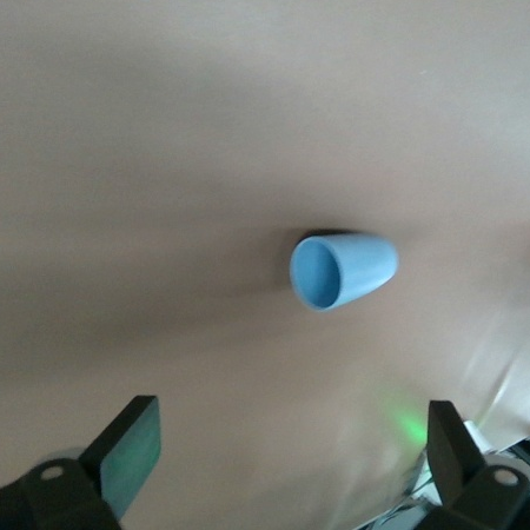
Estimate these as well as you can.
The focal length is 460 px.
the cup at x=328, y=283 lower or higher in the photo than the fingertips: higher
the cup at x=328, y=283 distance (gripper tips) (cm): 34
